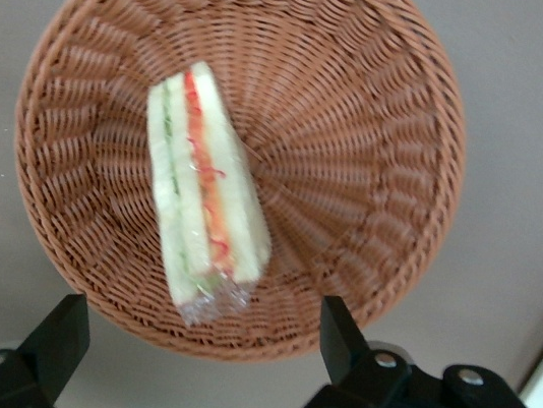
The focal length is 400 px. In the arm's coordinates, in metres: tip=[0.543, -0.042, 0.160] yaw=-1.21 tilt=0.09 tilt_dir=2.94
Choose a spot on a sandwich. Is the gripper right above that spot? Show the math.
Sandwich: at (203, 200)
Going straight down, the gripper lands at: (215, 263)
Gap right in the image ≈ -0.009 m
Gap up in the image ≈ 0.025 m
Image right, in the arm's axes = (cos(yaw), sin(yaw)) = (cos(-1.21), sin(-1.21)) = (0.353, -0.936)
Image up, in the arm's axes = (-sin(yaw), cos(yaw)) = (0.936, 0.353)
Move = gap right * image right + gap up * image up = -0.009 * (0.353, -0.936) + 0.025 * (0.936, 0.353) = (0.020, 0.017) m
New position = tip + move = (0.543, -0.042) + (0.020, 0.017) = (0.563, -0.025) m
Distance to move = sqrt(0.020^2 + 0.017^2) = 0.026 m
Lined up (within 0.02 m)? 0.026 >= 0.02, so no
